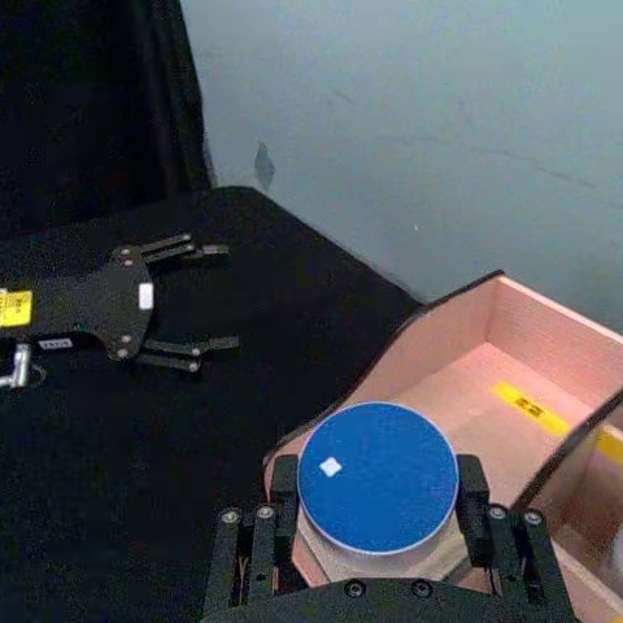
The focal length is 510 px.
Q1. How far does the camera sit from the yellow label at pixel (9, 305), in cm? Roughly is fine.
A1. 31 cm

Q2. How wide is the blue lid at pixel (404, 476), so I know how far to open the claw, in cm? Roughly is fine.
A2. 5 cm

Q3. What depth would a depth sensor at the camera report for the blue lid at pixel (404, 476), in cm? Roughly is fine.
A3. 15 cm

